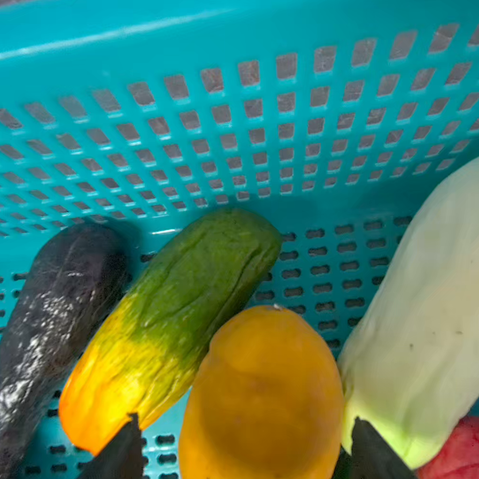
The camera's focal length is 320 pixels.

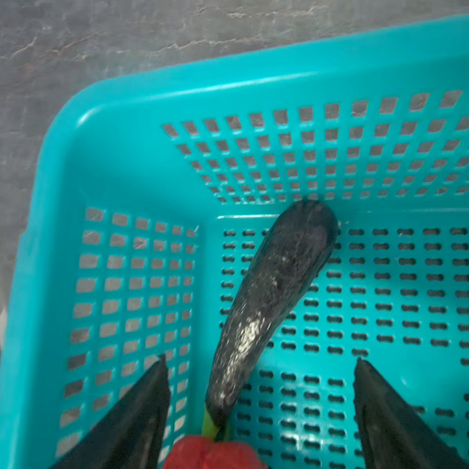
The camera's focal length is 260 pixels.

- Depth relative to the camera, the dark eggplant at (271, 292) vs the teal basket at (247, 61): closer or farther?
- Farther
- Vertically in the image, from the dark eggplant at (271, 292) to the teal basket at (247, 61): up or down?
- Up
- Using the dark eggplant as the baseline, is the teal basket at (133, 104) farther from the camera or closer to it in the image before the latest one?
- Closer
